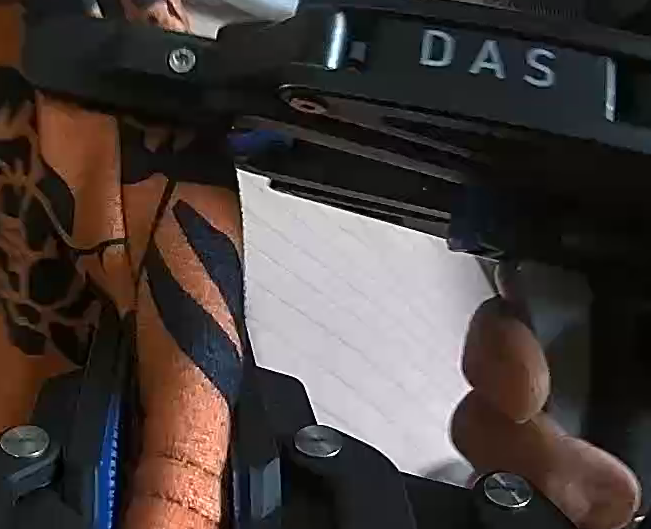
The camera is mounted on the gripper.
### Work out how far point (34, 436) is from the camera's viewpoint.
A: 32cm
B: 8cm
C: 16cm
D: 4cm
B

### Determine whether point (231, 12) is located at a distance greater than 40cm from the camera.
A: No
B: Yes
B

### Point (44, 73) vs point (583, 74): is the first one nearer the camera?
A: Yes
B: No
B

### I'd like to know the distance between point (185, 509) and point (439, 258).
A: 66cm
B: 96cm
A

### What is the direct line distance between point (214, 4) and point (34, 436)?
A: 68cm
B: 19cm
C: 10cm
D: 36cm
A

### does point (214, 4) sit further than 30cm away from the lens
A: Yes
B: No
A

